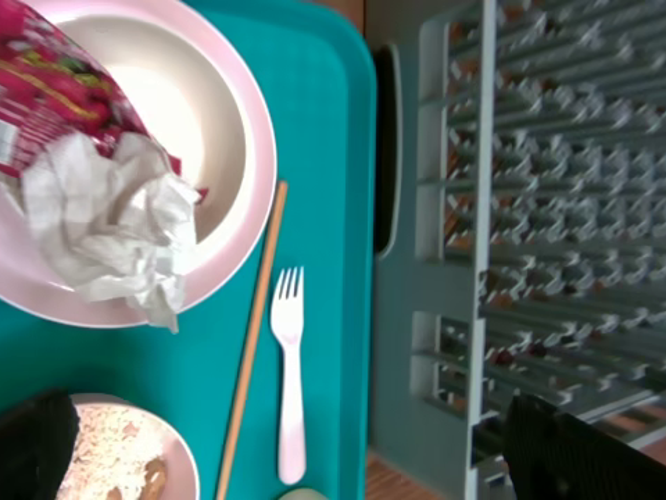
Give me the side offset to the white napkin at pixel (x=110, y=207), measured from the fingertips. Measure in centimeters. Roughly 7.8 cm left.
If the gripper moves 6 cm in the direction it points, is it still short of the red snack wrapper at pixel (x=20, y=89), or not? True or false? true
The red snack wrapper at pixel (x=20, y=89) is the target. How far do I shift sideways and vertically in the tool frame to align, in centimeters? Move the gripper 10.6 cm left and 5.2 cm up.
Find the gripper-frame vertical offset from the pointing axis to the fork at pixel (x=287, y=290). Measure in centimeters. The up/down offset of the fork at pixel (x=287, y=290) from the tool axis, in the gripper frame, is 9.0 cm down.
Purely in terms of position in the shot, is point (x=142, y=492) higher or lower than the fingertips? Point (x=142, y=492) is lower in the shot.
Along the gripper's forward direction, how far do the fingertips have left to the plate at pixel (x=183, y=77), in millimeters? 198 mm or so.
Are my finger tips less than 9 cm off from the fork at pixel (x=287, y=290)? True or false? false
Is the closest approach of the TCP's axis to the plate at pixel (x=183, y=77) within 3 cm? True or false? false
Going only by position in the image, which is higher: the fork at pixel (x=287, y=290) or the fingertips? In the image, the fork at pixel (x=287, y=290) appears higher than the fingertips.
